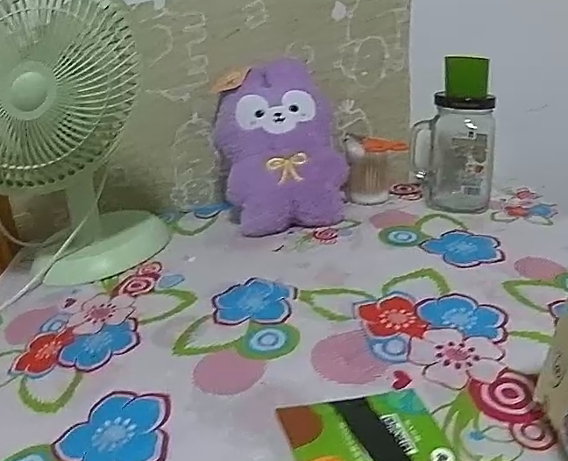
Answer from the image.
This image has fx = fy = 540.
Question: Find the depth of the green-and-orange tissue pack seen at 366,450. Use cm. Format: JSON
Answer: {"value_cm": 20.6}

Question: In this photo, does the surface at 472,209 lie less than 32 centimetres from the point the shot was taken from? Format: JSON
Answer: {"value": false}

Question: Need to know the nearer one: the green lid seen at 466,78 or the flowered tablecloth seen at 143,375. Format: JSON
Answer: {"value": "flowered tablecloth"}

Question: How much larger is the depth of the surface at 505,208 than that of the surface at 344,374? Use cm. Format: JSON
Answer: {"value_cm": 27.7}

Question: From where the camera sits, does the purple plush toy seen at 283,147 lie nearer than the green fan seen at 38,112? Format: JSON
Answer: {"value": false}

